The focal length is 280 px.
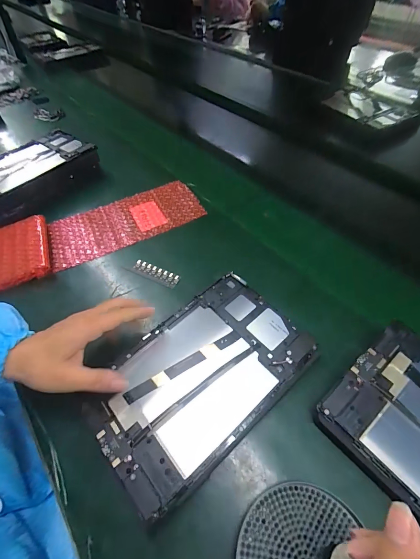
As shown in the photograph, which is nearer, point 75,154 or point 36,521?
point 36,521

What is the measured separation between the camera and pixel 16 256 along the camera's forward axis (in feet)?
1.42

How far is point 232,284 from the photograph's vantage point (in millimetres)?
375

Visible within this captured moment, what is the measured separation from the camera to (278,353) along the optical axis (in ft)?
1.04

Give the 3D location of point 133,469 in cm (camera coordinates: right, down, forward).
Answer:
(-7.0, 17.6, 26.1)

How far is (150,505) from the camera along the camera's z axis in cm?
24.4

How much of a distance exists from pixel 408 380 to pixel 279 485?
0.17 m

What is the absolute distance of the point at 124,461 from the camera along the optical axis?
26.5cm

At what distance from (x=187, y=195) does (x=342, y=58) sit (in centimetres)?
80.2

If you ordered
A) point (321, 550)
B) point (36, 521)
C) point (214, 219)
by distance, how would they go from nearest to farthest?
point (321, 550)
point (36, 521)
point (214, 219)

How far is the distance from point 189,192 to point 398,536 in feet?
1.62

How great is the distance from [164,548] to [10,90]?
117.8cm

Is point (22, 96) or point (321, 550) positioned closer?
point (321, 550)

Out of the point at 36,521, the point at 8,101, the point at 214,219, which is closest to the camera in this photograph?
the point at 36,521

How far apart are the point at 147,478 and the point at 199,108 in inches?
39.14

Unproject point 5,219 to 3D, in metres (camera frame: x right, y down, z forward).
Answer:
(-0.357, -0.105, 0.492)

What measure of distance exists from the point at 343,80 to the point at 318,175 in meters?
0.53

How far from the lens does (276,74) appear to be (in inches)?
38.39

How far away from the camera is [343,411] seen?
28.0 centimetres

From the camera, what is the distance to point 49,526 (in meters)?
0.29

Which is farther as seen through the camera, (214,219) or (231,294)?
(214,219)

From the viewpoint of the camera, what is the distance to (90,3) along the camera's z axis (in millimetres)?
1986

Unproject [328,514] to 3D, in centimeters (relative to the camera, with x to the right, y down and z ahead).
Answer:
(10.5, 20.8, 25.0)
